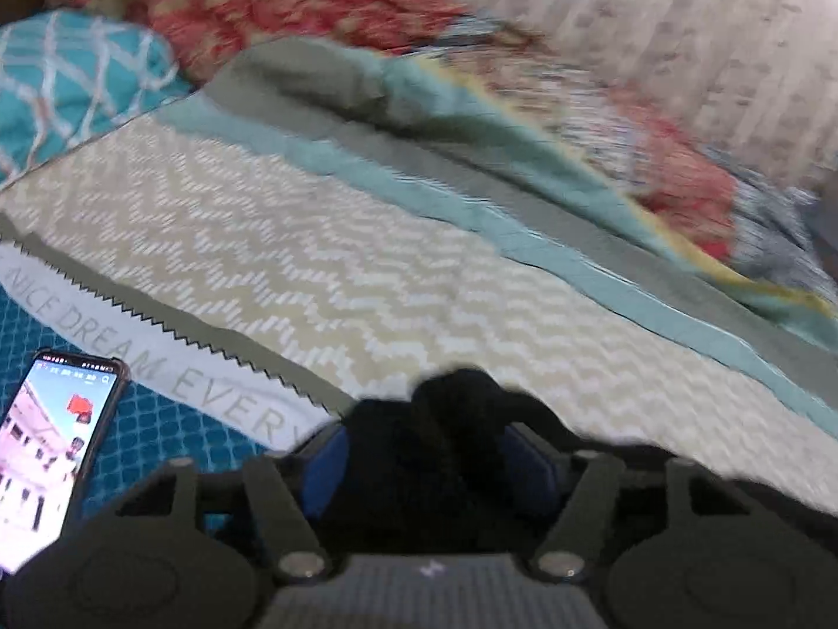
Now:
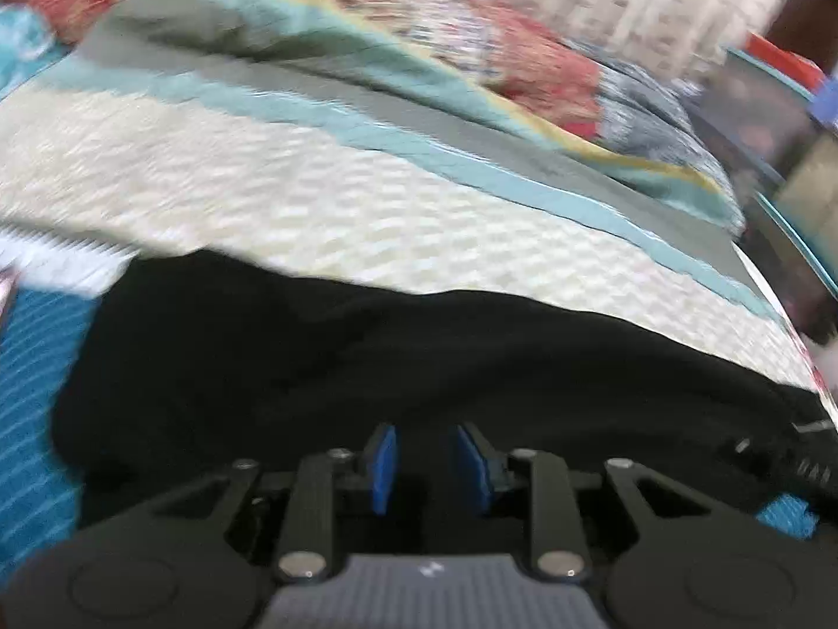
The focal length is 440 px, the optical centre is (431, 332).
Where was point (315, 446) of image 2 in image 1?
out of view
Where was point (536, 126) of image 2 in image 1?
[678, 246]
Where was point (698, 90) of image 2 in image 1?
[811, 198]
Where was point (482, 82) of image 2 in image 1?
[630, 193]
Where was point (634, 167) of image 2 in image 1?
[761, 292]
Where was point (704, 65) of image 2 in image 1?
[819, 172]
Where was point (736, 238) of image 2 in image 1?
out of view
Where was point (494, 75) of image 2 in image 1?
[641, 186]
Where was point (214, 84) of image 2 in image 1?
[357, 159]
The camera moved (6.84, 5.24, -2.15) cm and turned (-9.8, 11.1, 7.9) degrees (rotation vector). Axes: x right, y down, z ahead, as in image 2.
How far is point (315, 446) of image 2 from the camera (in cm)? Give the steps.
Same point in image 1: out of view, so can't triangulate
Depth by eye ≈ 19.3 cm
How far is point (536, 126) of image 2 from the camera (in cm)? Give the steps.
Same point in image 1: (678, 246)
Lens distortion: too large to triangulate
Depth by eye ≈ 65.5 cm
